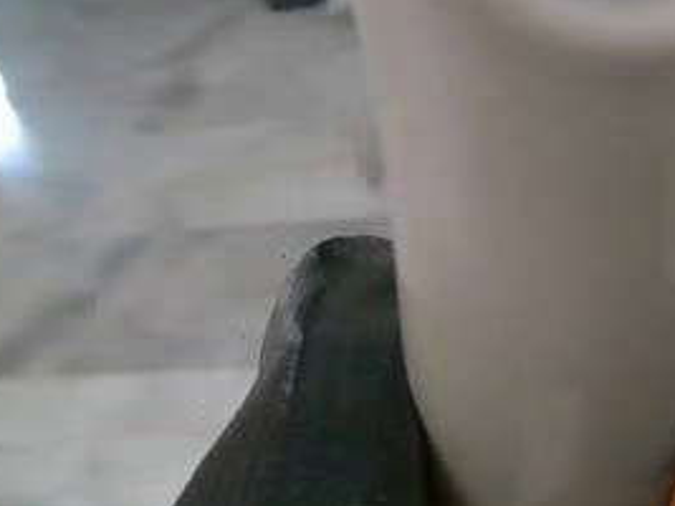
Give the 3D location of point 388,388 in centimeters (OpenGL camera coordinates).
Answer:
(0.4, -0.9, -7.0)

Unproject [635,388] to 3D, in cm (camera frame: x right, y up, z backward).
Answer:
(1.8, -0.8, -6.2)

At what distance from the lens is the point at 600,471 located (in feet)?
0.217

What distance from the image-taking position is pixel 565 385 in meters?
0.062

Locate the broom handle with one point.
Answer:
(524, 120)

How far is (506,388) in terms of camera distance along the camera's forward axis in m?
0.063

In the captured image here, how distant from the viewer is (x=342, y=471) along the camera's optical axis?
0.214 ft

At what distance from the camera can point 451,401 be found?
0.217ft

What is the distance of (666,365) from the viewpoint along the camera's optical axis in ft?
0.202

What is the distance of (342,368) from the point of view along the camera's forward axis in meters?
0.072

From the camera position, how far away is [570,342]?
0.060m
